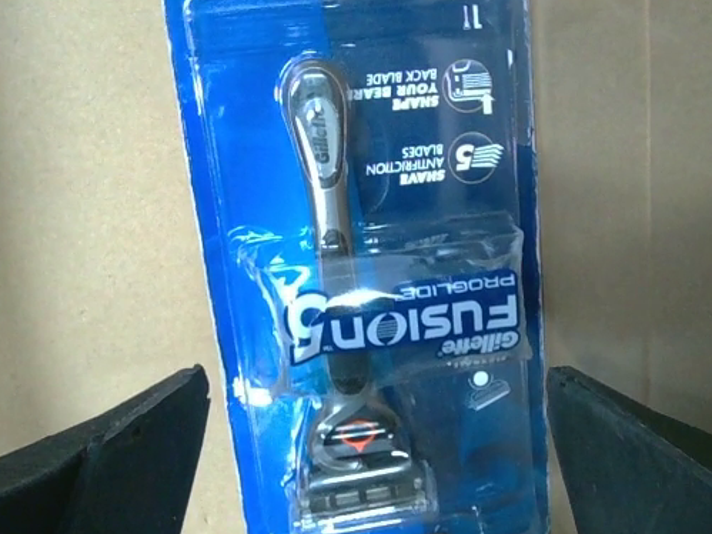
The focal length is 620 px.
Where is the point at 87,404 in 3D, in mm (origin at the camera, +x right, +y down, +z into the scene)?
(-82, 42, 194)

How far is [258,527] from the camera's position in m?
0.20

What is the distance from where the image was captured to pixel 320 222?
0.574 ft

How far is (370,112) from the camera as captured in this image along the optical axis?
180mm

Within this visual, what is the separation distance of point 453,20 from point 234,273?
0.10m

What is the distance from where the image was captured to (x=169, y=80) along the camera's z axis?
0.577ft

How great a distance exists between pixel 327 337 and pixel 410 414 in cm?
4.5

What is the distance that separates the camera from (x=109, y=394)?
0.19m

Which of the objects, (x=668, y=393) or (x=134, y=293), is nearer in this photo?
(x=668, y=393)

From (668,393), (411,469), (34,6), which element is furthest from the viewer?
(411,469)

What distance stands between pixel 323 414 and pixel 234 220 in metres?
0.06

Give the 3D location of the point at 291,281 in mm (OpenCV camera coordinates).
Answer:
(-17, 4, 169)

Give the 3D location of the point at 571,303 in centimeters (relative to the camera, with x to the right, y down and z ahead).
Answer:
(6.3, 1.1, 17.9)

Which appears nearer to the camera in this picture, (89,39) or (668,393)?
(668,393)

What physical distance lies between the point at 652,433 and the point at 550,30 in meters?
0.12

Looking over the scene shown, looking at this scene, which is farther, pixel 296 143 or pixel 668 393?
pixel 296 143

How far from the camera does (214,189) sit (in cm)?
18.0

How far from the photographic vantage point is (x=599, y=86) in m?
0.15

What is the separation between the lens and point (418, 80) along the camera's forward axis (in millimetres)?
180

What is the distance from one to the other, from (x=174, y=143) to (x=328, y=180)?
0.05m

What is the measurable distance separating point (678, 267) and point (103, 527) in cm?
11.7

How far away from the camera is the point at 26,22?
170 millimetres

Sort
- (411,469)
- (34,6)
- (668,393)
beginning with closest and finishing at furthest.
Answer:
(668,393) < (34,6) < (411,469)
